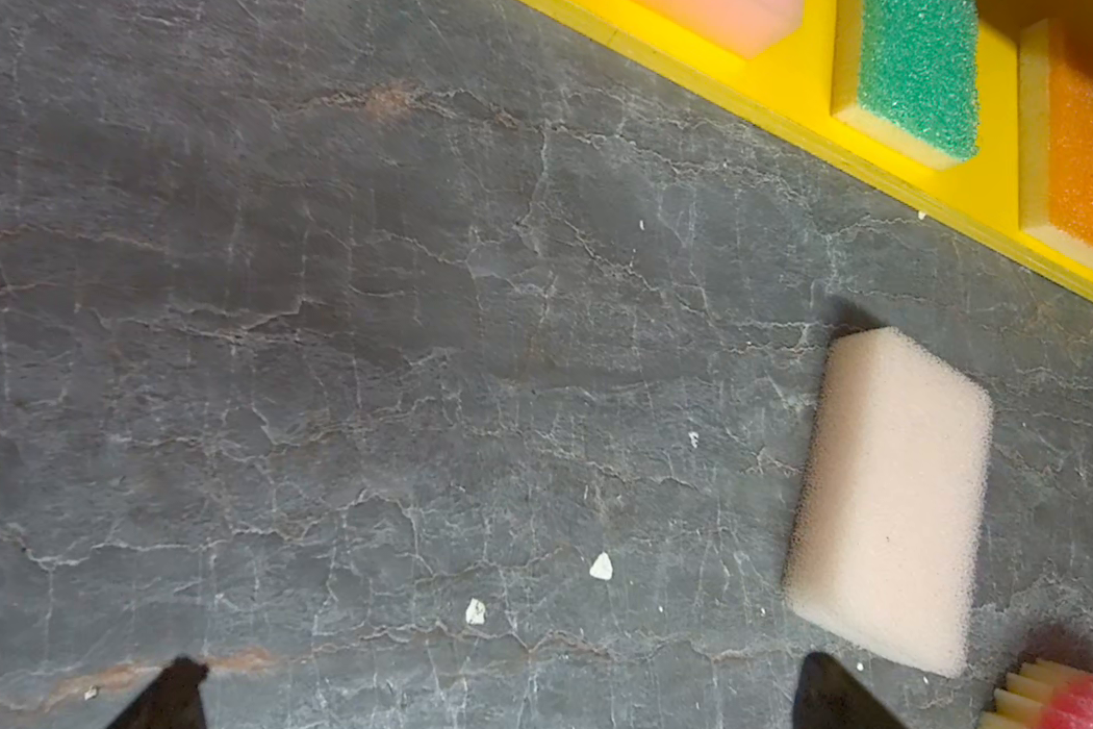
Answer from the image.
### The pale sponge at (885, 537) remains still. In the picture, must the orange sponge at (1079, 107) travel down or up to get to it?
Down

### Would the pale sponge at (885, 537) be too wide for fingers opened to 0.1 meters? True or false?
False

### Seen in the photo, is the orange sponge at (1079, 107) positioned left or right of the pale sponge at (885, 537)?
Right

